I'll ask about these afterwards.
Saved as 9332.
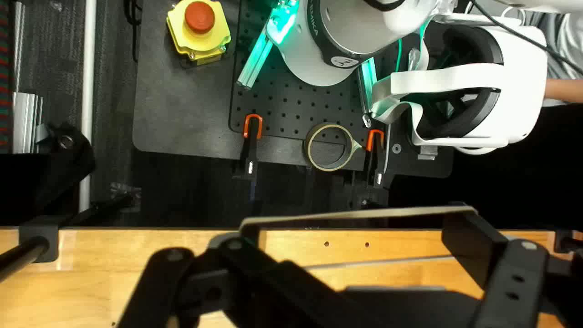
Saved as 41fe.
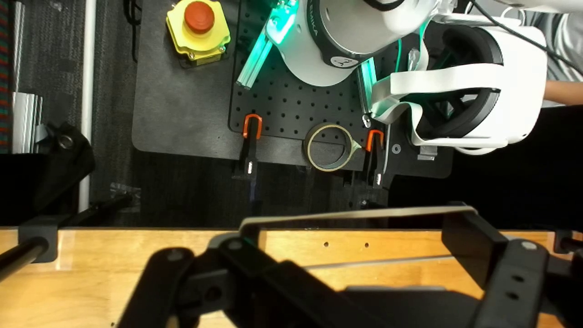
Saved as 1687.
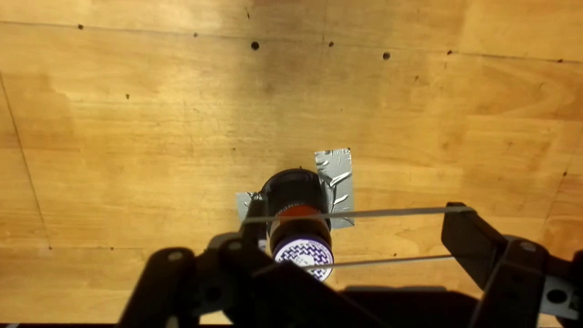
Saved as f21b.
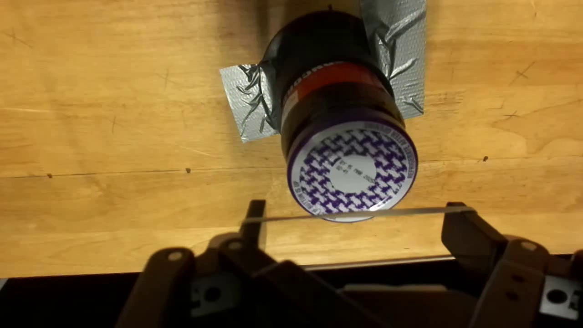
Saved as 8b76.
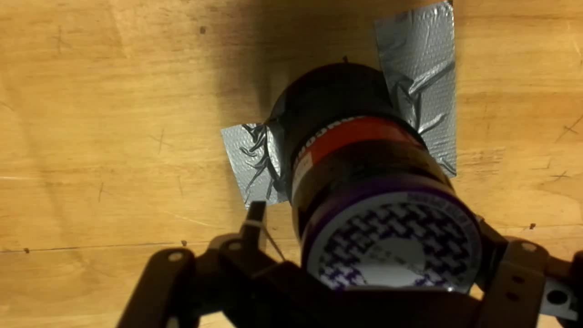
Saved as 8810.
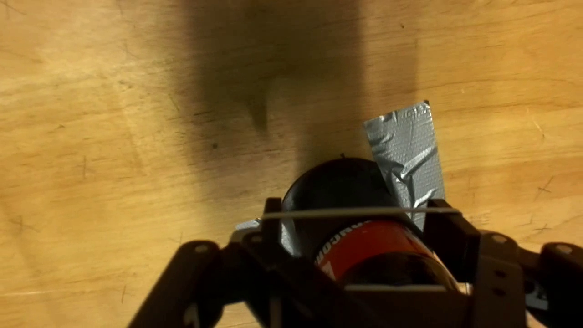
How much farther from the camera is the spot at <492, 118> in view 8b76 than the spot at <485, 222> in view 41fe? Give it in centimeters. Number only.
10.0
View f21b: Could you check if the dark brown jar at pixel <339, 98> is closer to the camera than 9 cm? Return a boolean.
False
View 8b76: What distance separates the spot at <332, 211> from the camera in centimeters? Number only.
11.7
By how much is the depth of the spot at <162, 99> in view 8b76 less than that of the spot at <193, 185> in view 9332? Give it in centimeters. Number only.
110.0
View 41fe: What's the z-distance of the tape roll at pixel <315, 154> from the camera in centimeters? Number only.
58.7
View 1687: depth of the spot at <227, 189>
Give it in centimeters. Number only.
46.5
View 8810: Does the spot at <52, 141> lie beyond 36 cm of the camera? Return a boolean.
False
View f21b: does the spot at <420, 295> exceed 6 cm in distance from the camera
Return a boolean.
True
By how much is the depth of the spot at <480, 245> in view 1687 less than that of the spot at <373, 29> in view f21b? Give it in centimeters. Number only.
12.3
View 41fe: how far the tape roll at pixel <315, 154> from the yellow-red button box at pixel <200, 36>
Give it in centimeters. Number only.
26.2
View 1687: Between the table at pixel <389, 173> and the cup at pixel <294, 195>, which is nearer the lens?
cup
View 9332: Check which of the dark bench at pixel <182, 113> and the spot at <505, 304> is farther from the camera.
dark bench at pixel <182, 113>
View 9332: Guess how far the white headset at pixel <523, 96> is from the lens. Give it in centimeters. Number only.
44.8
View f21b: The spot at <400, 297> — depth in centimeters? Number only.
9.2
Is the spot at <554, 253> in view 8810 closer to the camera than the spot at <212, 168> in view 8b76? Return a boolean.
True
